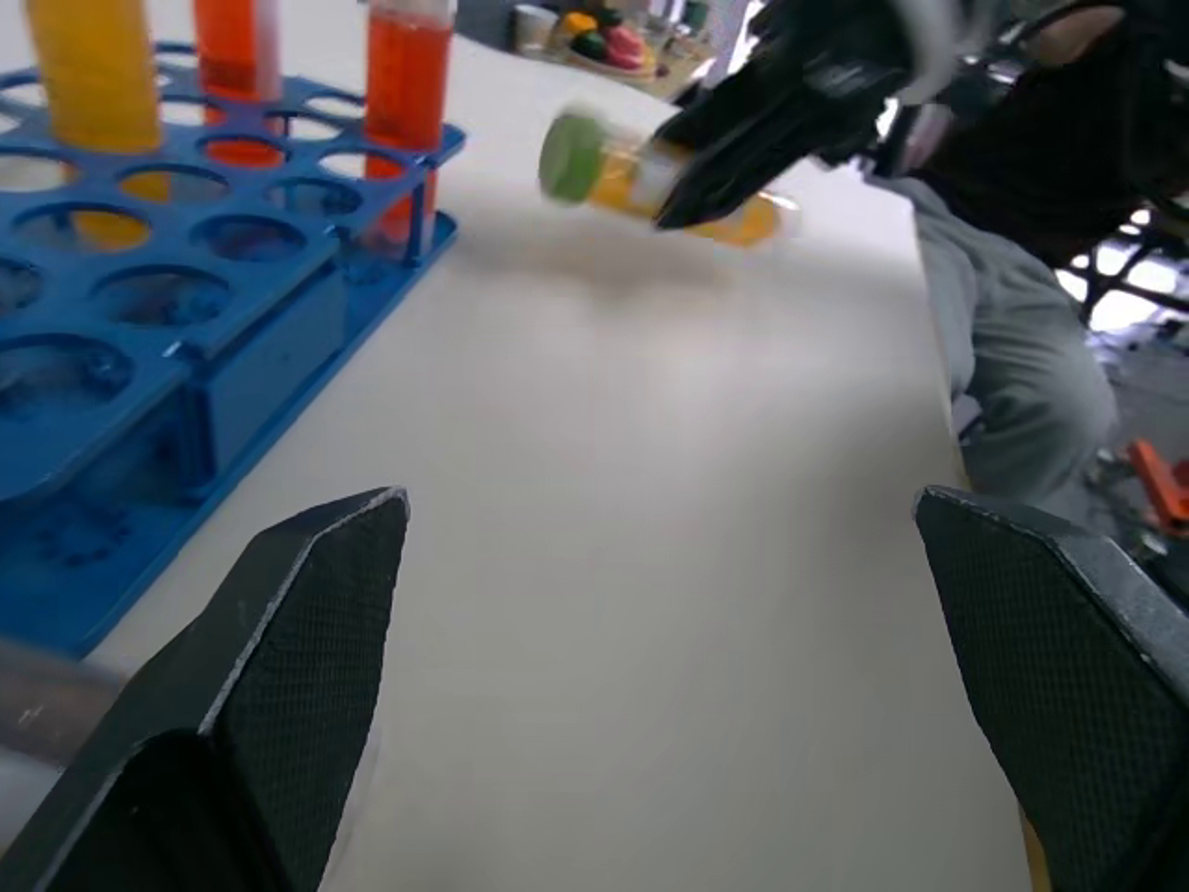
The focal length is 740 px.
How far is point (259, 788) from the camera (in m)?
0.060
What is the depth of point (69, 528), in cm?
15.8
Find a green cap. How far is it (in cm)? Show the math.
Location: (567, 171)
Opposite edges: (562, 201), (581, 114)
Apparent size = √((581 − 562)² + (201 − 114)²) = 89 px
Real size ≈ 3.5 cm
Distance from the camera = focal length × real size / apparent size = 740 × 3.5 / 89 = 29.1 cm
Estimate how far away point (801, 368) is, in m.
0.306
